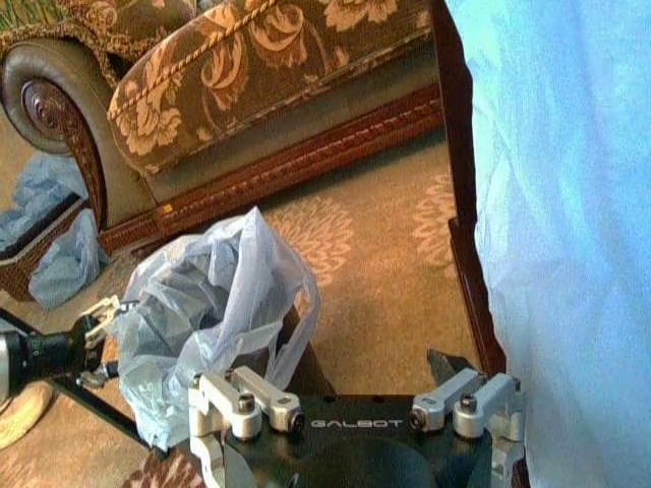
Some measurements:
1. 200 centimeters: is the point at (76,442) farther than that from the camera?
No
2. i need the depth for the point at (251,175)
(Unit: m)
About 1.01 meters
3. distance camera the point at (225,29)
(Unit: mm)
About 784 millimeters
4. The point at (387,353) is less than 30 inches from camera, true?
Yes
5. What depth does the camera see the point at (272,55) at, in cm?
About 78 centimeters
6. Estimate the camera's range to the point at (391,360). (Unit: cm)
About 60 centimeters
